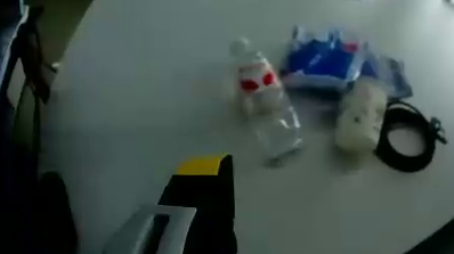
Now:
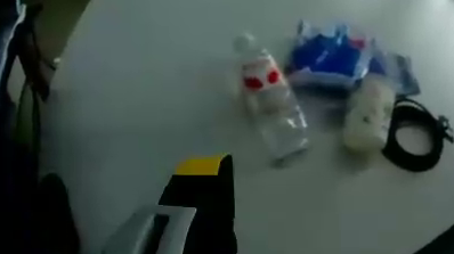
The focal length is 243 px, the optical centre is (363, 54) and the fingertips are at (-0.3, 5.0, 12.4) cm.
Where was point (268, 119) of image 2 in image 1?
[262, 119]
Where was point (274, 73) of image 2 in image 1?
[269, 75]
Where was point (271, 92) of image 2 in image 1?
[265, 93]
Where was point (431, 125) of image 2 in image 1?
[424, 127]
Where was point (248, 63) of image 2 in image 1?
[244, 66]
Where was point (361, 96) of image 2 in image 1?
[353, 98]
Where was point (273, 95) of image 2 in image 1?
[267, 96]
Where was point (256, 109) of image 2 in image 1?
[250, 111]
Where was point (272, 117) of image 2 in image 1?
[265, 118]
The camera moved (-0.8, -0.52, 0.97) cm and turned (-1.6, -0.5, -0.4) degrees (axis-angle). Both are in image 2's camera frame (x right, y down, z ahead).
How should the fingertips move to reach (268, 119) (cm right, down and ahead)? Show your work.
In image 1: (262, 119)
Lens distortion: too large to triangulate
Depth by eye ≈ 27.1 cm
Right of the camera ≈ -11.6 cm
Down from the camera ≈ 7.9 cm
Offset = (right, down, depth) - fingertips = (-11.6, 7.9, 27.1) - (-0.3, 5.0, 12.4) = (-11.3, 2.9, 14.7) cm
Between the fingers? no
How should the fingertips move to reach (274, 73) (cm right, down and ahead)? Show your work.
In image 1: (269, 75)
Lens distortion: small
Corrected for the turn = (269, 75) rotated by (1.6, 0.5, 0.4) degrees = (271, 67)
Parallax in y = 67 - 73 = -6 px, too small to triangulate
Depth by eye ≈ 27.0 cm
Right of the camera ≈ -10.5 cm
Down from the camera ≈ 2.3 cm
Offset = (right, down, depth) - fingertips = (-10.5, 2.3, 27.0) - (-0.3, 5.0, 12.4) = (-10.2, -2.7, 14.6) cm
Between the fingers? no
